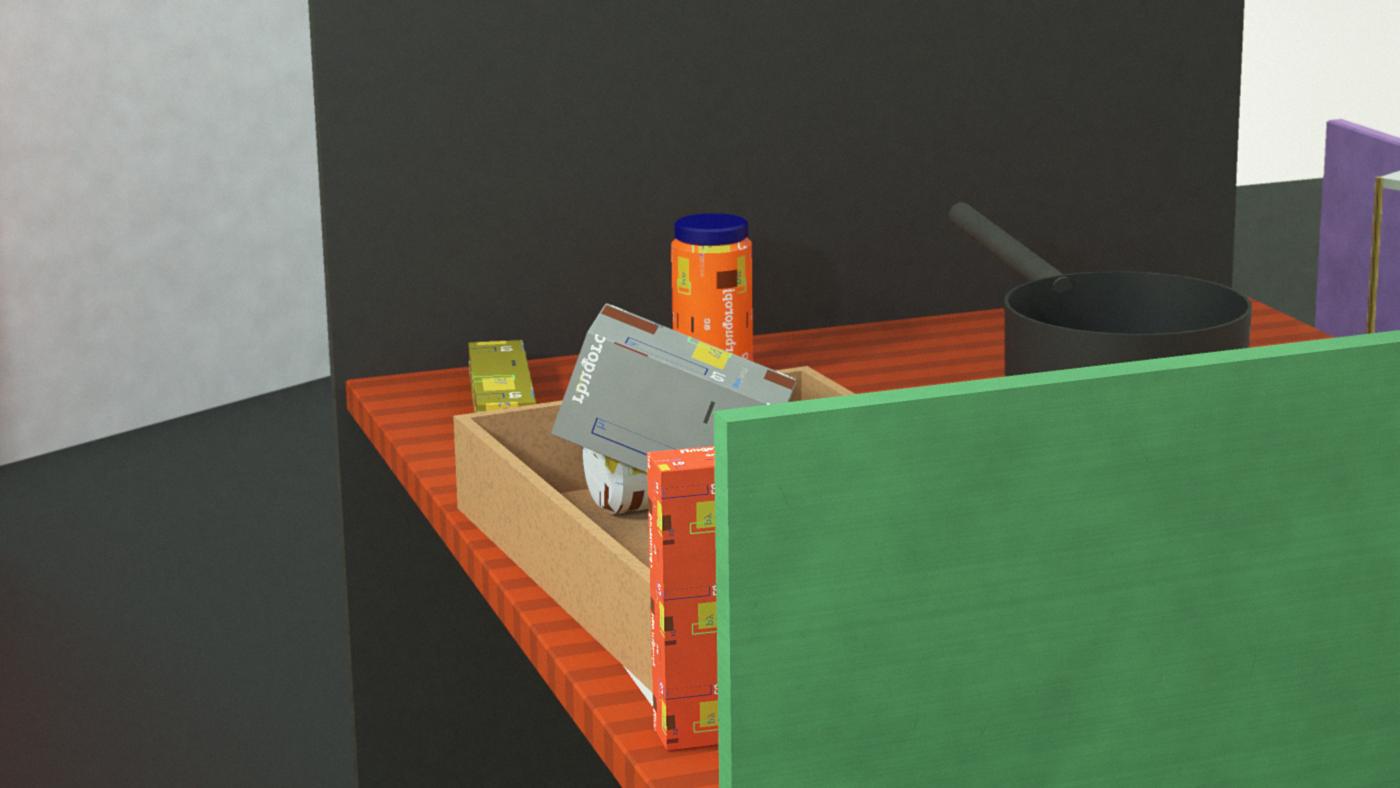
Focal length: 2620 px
Query: How far is the jar at <713, 281> from where the picture was taken, in meters? Roughly is fine. Answer in JSON.
Result: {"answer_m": 2.3}
Query: Tell me which of pixel <1219, 168> and the box at <499, 375> sits nearer to the lens. Answer in JSON.
Result: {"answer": "box at <499, 375>"}
Query: Would you say pixel <969, 661> or pixel <640, 390> is farther from the camera? Answer in JSON.
Result: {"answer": "pixel <640, 390>"}
Query: Can you estimate how far pixel <1219, 168> is from the box at <499, 375>, in meters? Roughly is fine. Answer in JSON.
Result: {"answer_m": 0.8}
Query: Distance of pixel <536, 685> relative to the jar at <713, 281>, in meters? Roughly is fine. Answer in JSON.
Result: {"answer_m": 0.5}
Query: Estimate depth: pixel <328, 453>. In meters, please. Roughly is fine. Answer in JSON.
Result: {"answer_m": 5.1}
Query: What's the straight distance from pixel <535, 562> over to pixel <328, 453>, in meters? Roughly is fine. Answer in JSON.
Result: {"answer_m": 3.3}
